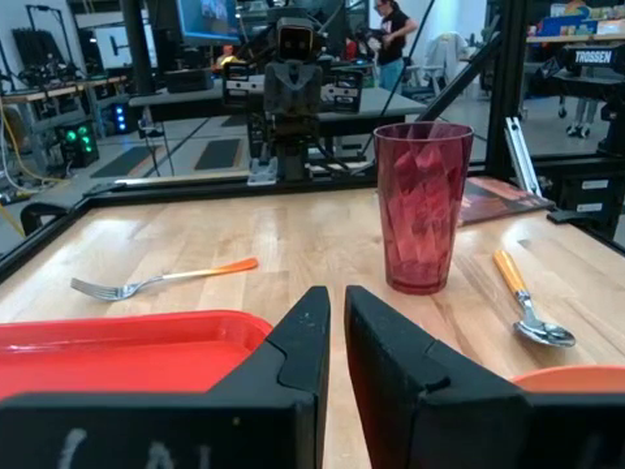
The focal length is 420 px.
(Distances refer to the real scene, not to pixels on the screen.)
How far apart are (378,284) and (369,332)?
0.39m

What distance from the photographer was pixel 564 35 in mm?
4272

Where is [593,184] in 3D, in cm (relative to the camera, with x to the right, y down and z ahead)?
(51.4, -9.2, 78.7)

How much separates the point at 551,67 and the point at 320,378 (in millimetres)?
1084

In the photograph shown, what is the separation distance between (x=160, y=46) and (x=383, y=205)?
38.69 inches

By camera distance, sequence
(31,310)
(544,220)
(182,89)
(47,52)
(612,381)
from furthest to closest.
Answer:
(47,52) > (182,89) > (544,220) > (31,310) > (612,381)

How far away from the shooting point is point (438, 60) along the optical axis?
16.002 ft

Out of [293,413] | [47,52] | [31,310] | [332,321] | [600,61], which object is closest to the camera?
[293,413]

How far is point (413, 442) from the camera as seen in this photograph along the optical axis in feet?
0.20

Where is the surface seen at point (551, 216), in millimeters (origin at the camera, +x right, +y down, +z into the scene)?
(329, -24, 591)

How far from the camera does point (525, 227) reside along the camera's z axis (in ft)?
1.89

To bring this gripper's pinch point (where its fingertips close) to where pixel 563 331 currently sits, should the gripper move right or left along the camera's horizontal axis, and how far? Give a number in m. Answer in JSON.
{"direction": "right", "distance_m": 0.197}

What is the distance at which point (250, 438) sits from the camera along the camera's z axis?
0.04 meters

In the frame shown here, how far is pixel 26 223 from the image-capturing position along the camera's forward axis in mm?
680

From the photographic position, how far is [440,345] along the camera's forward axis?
0.07 meters

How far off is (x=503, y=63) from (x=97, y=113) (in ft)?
21.94

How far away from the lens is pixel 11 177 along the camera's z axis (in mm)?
4541

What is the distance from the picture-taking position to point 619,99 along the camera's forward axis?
0.74 m

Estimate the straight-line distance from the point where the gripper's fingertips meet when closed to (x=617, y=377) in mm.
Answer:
272

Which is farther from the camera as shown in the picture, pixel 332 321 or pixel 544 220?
pixel 544 220

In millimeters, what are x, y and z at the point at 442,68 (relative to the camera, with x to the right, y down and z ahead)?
(1465, -1885, 4840)

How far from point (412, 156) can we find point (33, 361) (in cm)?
38.6

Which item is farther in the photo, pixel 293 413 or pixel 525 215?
pixel 525 215

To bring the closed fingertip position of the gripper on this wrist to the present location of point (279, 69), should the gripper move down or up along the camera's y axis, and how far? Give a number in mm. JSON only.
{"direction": "up", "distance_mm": 229}

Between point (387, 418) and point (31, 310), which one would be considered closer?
point (387, 418)

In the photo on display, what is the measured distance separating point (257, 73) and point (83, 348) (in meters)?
0.40

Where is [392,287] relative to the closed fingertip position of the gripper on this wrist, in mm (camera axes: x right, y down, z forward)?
(79, 36, 344)
